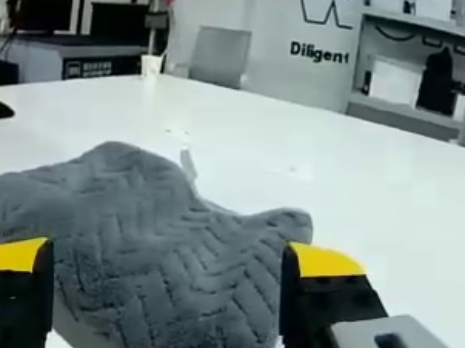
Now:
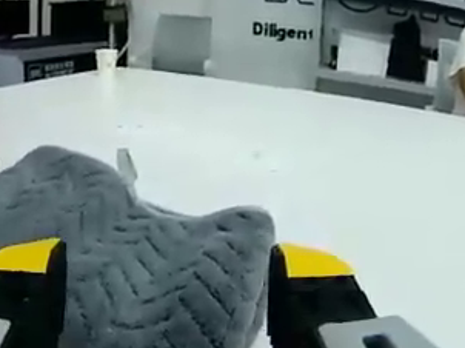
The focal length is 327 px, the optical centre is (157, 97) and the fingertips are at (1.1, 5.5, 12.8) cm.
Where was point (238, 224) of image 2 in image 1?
[284, 221]
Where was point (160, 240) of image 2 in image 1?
[219, 230]
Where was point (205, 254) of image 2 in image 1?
[261, 242]
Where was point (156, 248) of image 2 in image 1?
[216, 236]
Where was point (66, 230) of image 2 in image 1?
[142, 215]
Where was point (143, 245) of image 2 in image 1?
[205, 233]
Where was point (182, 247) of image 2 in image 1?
[237, 236]
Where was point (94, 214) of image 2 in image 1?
[165, 204]
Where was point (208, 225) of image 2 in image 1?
[258, 221]
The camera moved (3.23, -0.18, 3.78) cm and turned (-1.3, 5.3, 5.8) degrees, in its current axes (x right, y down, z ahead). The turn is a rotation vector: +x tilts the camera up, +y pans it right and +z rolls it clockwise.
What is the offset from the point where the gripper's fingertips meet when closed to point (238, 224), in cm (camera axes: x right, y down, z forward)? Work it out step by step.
Match in image 1: (284, 221)
Lens distortion: too large to triangulate
Estimated depth ≈ 18.9 cm
Right of the camera ≈ 5.1 cm
Down from the camera ≈ 7.9 cm
Offset = (right, down, depth) − fingertips = (5.1, 7.9, 18.9) − (1.1, 5.5, 12.8) = (4.0, 2.4, 6.1) cm
Would the fingertips close on that exact spot? no
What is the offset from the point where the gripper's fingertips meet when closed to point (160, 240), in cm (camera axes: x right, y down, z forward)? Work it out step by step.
Match in image 1: (219, 230)
Lens distortion: too large to triangulate
Estimated depth ≈ 19.0 cm
Right of the camera ≈ 0.2 cm
Down from the camera ≈ 8.9 cm
Offset = (right, down, depth) − fingertips = (0.2, 8.9, 19.0) − (1.1, 5.5, 12.8) = (-0.9, 3.4, 6.2) cm
Would the fingertips close on that exact spot? no
